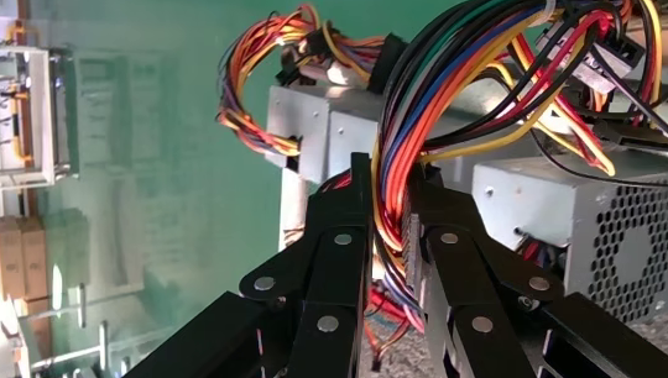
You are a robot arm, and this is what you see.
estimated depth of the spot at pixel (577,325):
3.9 inches
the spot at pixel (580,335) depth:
3.8 inches
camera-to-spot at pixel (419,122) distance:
5.8 inches
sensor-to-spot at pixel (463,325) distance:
3.8 inches
